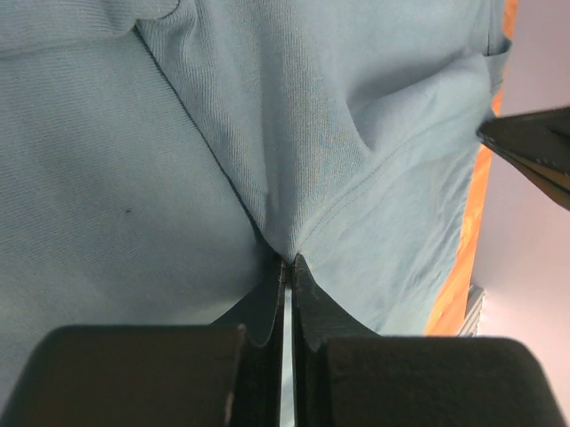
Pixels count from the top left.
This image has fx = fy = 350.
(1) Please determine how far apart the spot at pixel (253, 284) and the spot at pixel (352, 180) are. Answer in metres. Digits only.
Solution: 0.060
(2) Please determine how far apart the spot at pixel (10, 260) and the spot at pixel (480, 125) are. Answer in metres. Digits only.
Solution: 0.237
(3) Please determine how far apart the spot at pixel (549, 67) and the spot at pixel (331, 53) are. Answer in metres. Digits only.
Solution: 0.303
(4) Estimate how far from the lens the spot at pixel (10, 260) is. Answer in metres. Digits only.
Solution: 0.077
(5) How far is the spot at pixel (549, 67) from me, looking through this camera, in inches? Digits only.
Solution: 12.4
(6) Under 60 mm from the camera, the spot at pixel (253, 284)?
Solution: no
